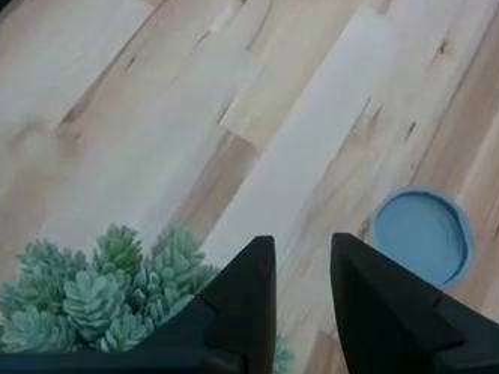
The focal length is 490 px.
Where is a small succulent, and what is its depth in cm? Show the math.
Location: (95, 293)
Opposite edges: (72, 321), (114, 278)
Apparent size = √((114 - 72)² + (321 - 278)²) = 60 px
Actual size ≈ 2.1 cm
Depth = focal length × actual size / apparent size = 490 × 2.1 / 60 = 17.1 cm
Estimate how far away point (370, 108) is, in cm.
36.0
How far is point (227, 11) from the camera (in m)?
0.381
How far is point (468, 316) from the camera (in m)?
0.068
